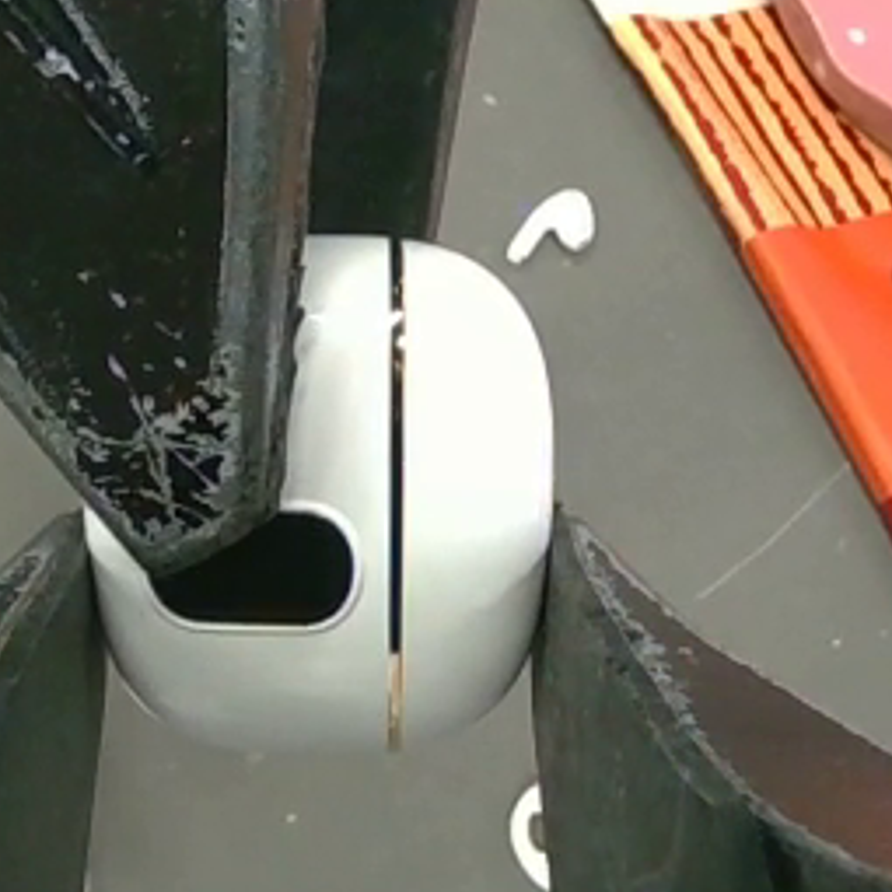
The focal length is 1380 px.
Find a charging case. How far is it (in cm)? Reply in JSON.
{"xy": [435, 456], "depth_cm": 12.1}
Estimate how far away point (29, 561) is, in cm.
12.8
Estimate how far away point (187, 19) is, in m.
0.10
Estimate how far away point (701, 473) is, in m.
0.41
